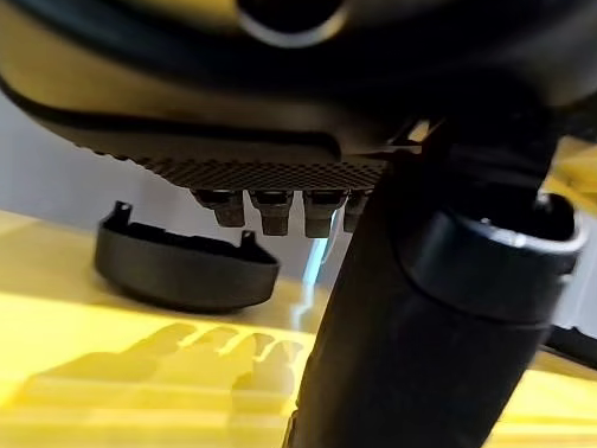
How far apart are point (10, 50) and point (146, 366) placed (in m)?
0.10

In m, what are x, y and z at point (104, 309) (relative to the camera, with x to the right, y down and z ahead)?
(-0.079, 0.035, 0.146)

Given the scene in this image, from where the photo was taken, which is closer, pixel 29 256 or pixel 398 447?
pixel 398 447

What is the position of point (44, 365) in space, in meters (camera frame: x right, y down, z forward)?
(-0.077, 0.043, 0.107)

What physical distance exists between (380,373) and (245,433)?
0.279 ft

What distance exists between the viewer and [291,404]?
128 millimetres

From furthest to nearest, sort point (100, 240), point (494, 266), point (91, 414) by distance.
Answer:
point (100, 240) > point (91, 414) > point (494, 266)

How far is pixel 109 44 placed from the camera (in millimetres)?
47

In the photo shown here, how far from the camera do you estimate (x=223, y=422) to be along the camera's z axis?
120 mm

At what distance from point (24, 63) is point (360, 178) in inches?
2.42

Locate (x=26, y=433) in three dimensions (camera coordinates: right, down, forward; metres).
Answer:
(-0.070, 0.054, 0.090)

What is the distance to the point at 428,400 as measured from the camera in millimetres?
58

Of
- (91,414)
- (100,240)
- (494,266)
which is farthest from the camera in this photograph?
(100,240)

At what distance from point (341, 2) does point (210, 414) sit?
0.400 feet

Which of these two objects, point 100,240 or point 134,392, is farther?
point 100,240

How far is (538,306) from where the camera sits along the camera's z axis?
5.3 centimetres

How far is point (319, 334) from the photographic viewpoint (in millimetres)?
72

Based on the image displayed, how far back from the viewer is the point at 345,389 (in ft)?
0.21

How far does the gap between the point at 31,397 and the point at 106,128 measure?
8.6 cm

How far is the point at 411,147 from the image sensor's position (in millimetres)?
62

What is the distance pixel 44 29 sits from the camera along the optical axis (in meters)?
0.04

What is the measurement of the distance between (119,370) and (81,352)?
0.01m
